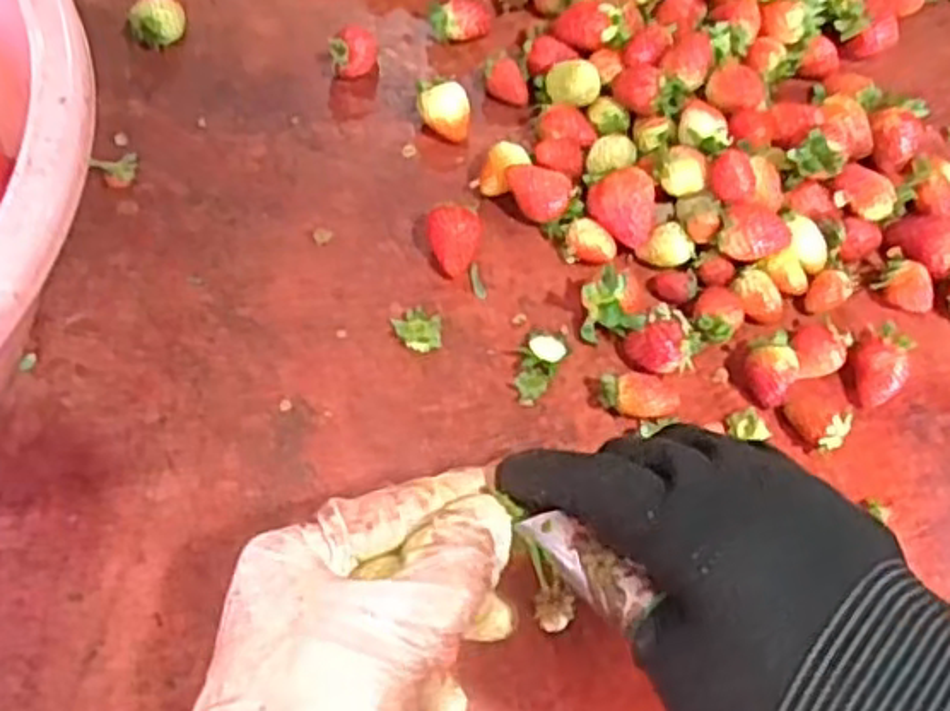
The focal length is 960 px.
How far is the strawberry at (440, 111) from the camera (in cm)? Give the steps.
Opposite edges: (451, 79), (451, 142)
Actual size ≈ 3.1 cm
Size in the image = 142 − 79 = 63 px
Depth = focal length × actual size / size in the image = 960 × 3.1 / 63 = 47.2 cm
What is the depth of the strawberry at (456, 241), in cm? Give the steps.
Opposite edges: (452, 203), (452, 278)
Actual size ≈ 3.4 cm
Size in the image = 278 − 203 = 75 px
Depth = focal length × actual size / size in the image = 960 × 3.4 / 75 = 43.5 cm
